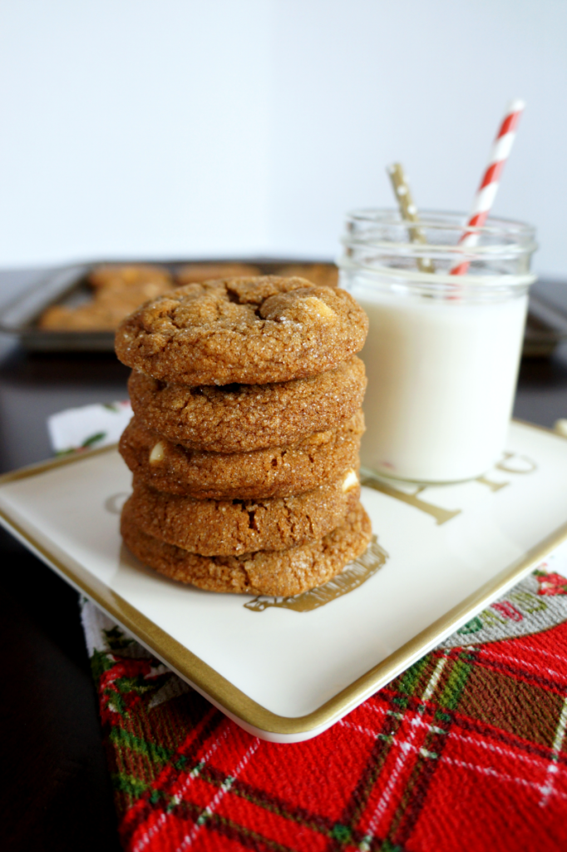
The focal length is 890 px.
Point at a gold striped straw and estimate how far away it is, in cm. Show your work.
Position in the image: (409, 211)
Edges: (392, 163), (428, 271)
Size in pixels = sqrt((428 - 392)**2 + (271 - 163)**2) = 114 px
Actual size ~ 4.4 cm
Depth = focal length * actual size / size in pixels = 890 * 4.4 / 114 = 34.4 cm
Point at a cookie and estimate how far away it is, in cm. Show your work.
Position in the image: (242, 331)
Edges: (115, 342), (366, 323)
Size in pixels = sqrt((366 - 115)**2 + (342 - 323)**2) = 252 px
Actual size ~ 7.3 cm
Depth = focal length * actual size / size in pixels = 890 * 7.3 / 252 = 25.8 cm
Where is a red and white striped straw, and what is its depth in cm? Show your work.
Position in the image: (490, 179)
Edges: (457, 274), (517, 99)
Size in pixels = sqrt((517 - 457)**2 + (274 - 99)**2) = 185 px
Actual size ~ 6.8 cm
Depth = focal length * actual size / size in pixels = 890 * 6.8 / 185 = 32.7 cm
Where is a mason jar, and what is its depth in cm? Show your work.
Position in the image: (438, 338)
Edges: (436, 212), (438, 483)
Size in pixels = sqrt((438 - 436)**2 + (483 - 212)**2) = 271 px
Actual size ~ 10.2 cm
Depth = focal length * actual size / size in pixels = 890 * 10.2 / 271 = 33.5 cm
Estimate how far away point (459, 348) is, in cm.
33.0
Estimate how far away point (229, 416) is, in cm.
25.8
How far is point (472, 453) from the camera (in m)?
0.345
